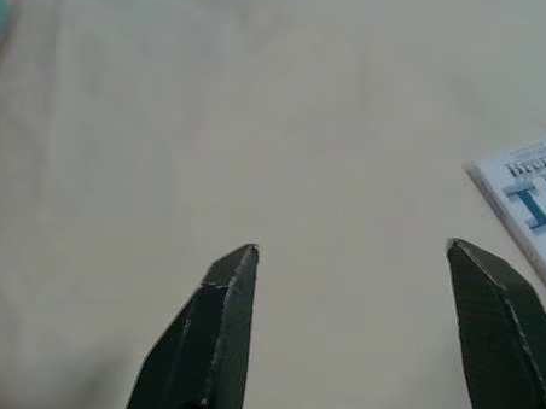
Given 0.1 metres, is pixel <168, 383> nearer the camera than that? Yes.
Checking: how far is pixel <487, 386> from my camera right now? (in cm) 8.3 centimetres.
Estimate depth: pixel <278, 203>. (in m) 0.356 metres.
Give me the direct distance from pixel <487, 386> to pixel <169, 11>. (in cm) 49.1 centimetres.
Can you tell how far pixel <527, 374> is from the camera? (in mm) 71 millimetres.
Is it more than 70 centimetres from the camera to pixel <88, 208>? No.
